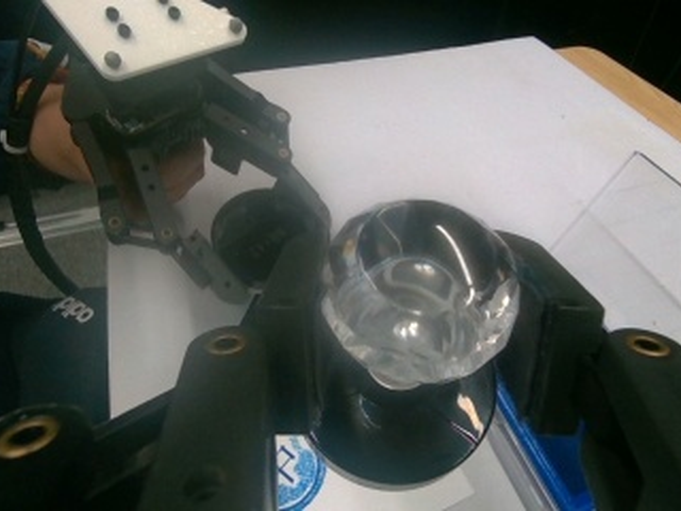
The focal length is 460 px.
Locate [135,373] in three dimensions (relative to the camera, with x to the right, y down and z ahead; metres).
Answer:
(-0.110, 0.064, 0.256)

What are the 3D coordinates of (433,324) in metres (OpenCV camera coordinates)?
(0.016, 0.012, 0.077)

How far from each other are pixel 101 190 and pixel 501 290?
0.193 metres

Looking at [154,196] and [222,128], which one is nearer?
[154,196]

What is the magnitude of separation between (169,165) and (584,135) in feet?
1.194

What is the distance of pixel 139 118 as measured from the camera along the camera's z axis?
0.223 meters

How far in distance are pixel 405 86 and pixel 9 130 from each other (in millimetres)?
338

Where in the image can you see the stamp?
(418, 292)

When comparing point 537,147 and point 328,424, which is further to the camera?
point 537,147

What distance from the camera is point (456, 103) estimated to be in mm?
449

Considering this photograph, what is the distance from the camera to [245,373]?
0.066 m

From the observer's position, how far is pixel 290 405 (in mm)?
78

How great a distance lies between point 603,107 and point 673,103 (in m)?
0.122

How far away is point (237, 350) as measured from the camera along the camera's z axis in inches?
2.83

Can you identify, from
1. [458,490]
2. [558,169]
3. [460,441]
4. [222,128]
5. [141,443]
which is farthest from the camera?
[558,169]

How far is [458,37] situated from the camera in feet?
4.332

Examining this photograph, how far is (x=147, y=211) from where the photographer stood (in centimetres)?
22.1

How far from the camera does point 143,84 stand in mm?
215
